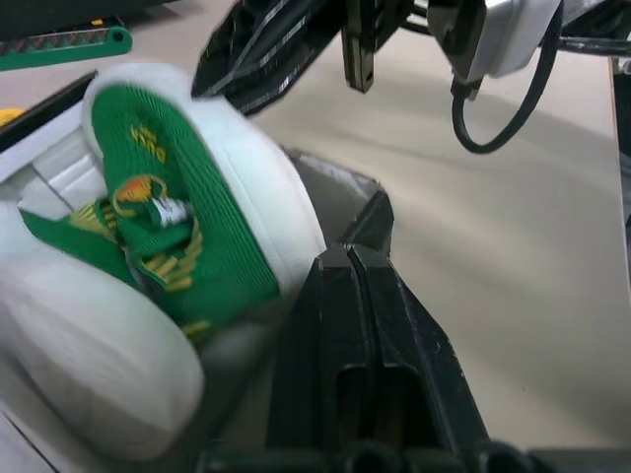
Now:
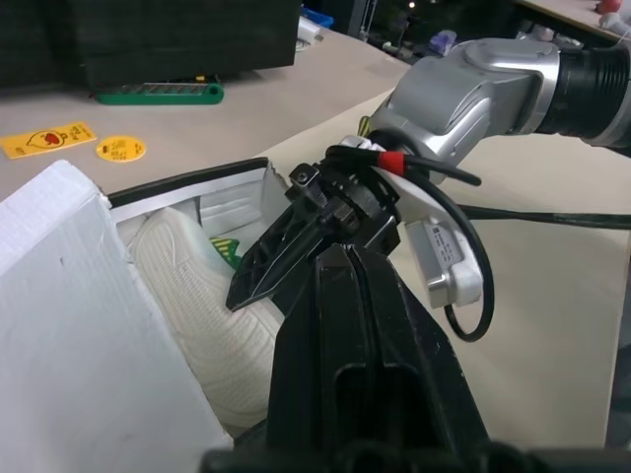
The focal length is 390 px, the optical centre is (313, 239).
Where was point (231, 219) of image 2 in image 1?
hidden
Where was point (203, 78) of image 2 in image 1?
[101, 22]
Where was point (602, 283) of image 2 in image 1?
[597, 182]
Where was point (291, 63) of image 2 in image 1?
out of view
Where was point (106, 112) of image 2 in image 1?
out of view
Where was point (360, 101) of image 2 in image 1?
hidden
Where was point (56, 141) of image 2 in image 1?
out of view
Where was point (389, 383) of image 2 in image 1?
on the gripper
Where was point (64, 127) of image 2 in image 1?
out of view
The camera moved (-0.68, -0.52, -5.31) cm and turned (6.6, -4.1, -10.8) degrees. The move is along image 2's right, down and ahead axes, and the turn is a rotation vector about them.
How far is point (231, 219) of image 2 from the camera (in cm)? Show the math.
Same point in image 1: hidden, so can't triangulate
Depth by eye ≈ 31.5 cm
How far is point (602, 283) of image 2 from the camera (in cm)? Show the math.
Same point in image 1: (597, 182)
Lens distortion: too large to triangulate
Depth by eye ≈ 36.4 cm
